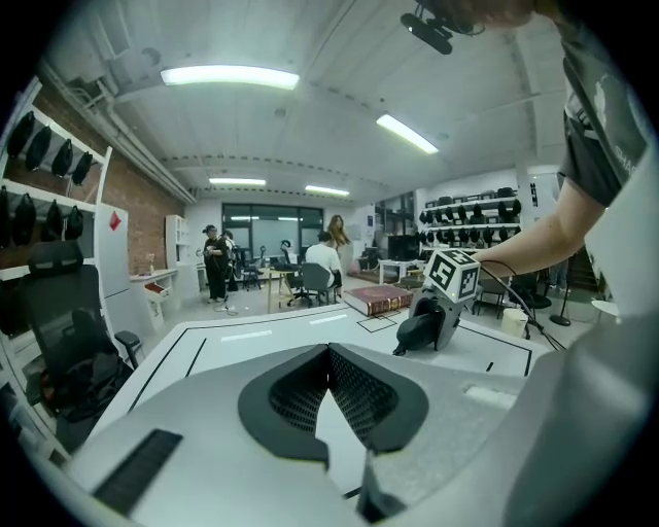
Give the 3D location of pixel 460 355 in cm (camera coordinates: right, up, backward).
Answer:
(27.7, -19.1, -23.9)

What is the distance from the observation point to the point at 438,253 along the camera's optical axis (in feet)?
0.804

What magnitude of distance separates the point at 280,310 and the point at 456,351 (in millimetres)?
2489

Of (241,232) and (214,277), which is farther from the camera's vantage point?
(241,232)

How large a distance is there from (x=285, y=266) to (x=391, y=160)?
118.55 inches

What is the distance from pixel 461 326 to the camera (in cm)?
33.8

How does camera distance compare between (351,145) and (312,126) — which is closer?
(312,126)

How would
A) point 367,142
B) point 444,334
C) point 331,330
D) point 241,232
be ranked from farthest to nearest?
point 241,232 → point 367,142 → point 331,330 → point 444,334

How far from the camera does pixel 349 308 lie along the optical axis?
53.6 centimetres

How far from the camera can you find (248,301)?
2.872 m

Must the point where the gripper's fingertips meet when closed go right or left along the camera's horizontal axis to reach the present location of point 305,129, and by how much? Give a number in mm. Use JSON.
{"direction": "left", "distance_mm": 372}

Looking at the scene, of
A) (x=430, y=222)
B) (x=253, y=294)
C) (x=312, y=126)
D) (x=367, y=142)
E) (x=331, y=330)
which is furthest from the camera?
(x=253, y=294)

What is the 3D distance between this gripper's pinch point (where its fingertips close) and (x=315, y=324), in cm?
34.7

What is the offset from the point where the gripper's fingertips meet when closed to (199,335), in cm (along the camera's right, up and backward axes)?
(-35.6, -13.7, -21.5)

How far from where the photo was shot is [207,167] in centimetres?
227.0

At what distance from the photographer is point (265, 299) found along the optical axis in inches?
119.87

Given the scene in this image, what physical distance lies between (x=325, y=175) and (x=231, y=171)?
2.176m

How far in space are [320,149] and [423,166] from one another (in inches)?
89.07

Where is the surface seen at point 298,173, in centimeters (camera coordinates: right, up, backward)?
(-67.4, 201.4, -310.4)

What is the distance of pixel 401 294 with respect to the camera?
514 millimetres

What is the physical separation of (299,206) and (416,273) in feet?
13.185

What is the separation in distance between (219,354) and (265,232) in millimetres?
4738

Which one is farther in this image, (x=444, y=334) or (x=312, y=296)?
(x=312, y=296)

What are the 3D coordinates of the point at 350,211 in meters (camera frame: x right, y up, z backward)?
(0.758, 1.843, -5.188)

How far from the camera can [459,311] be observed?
0.233m

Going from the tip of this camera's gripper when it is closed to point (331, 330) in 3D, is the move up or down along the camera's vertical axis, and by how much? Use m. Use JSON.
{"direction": "down", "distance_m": 0.125}

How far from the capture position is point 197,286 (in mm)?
2968
